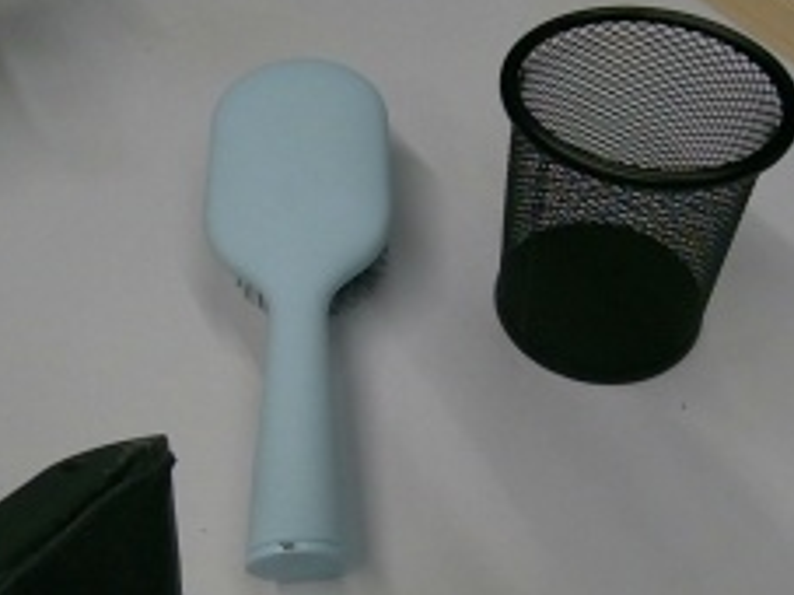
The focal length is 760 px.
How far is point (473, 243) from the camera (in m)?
0.327
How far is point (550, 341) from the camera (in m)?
0.280
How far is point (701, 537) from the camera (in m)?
0.252
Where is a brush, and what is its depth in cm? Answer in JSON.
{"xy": [299, 131], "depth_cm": 29.8}
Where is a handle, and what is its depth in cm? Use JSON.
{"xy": [295, 551], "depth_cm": 21.6}
